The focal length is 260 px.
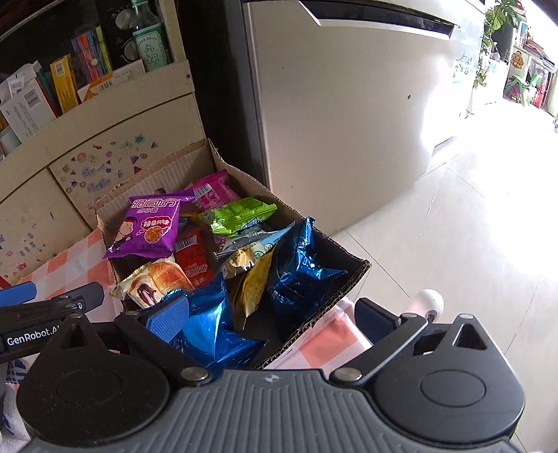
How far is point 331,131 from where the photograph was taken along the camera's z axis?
0.412 meters

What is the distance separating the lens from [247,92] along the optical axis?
375mm

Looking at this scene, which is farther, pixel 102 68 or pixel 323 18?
pixel 102 68

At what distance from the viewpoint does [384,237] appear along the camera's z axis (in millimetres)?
683

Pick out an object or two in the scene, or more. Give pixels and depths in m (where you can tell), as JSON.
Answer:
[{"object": "yellow packet", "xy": [255, 282], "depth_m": 0.224}, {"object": "clear-wrapped pastry", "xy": [157, 279]}, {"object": "red packet", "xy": [192, 258], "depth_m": 0.278}, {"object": "pale fridge", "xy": [349, 122], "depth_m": 0.415}]

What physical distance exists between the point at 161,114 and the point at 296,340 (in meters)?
0.368

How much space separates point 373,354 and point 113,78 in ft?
1.460

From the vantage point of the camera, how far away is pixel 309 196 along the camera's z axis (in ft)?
1.666

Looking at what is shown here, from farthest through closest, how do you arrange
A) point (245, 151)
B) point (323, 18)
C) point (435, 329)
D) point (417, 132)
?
point (417, 132)
point (245, 151)
point (323, 18)
point (435, 329)

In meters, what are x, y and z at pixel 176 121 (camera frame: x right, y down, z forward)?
(-0.153, -0.189, 0.367)

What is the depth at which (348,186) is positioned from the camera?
1.822 feet

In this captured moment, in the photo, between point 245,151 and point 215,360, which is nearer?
point 215,360

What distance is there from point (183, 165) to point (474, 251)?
32.08 inches

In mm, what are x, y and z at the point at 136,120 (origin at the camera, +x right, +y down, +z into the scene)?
(-206, -181, 328)

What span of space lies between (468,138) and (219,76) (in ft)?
4.345

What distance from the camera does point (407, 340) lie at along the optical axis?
69 millimetres

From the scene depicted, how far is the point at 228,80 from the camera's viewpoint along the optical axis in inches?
15.73

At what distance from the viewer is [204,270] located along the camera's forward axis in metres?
0.270
